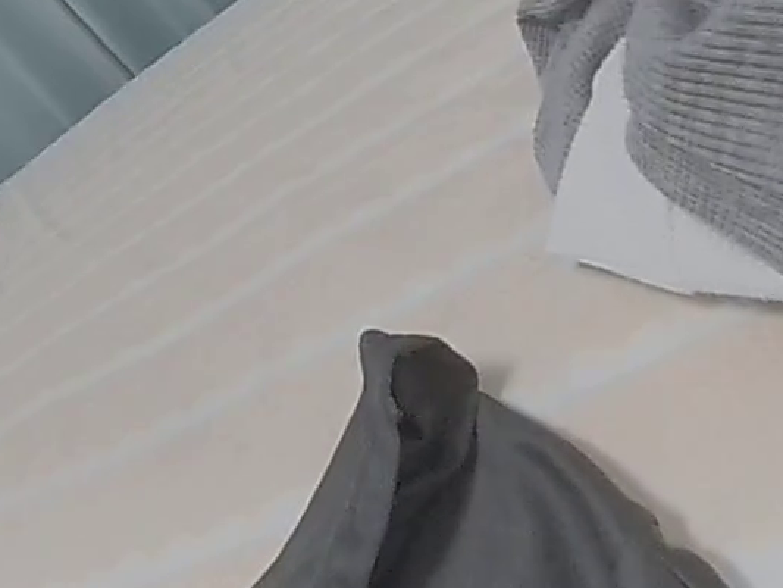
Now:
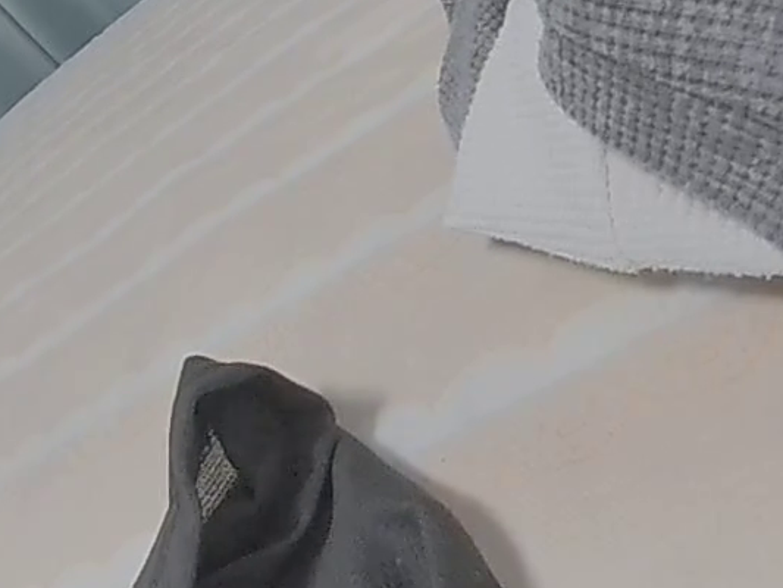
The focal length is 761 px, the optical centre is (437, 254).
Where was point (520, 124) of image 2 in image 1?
[607, 181]
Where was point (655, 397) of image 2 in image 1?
[703, 384]
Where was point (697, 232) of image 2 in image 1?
[736, 268]
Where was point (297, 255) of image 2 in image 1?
[413, 268]
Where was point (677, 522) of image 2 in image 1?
[717, 469]
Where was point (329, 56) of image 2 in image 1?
[425, 92]
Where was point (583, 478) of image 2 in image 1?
[651, 440]
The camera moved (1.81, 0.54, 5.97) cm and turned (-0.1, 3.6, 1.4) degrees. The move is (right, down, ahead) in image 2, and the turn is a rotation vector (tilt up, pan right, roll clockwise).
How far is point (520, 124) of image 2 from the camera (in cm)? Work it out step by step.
Same point in image 1: (607, 181)
Lens distortion: small
Without the rotation = (607, 181) rotated by (0.1, -3.6, -1.4) degrees = (556, 177)
Parallax in y = 177 - 124 = 53 px
Pixels from centre = 177 - 254 = -77 px
Depth = (focal length * move down - pixels from centre * move ahead) / parallax = (761 * 0.54 - (-77) * 5.97) / 53 = (410.94 - (-459.69)) / 53 = 870.63 / 53 = 16.4 cm
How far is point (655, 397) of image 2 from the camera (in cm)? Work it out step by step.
Same point in image 1: (703, 384)
Lens distortion: too large to triangulate
Depth by eye ≈ 14.4 cm
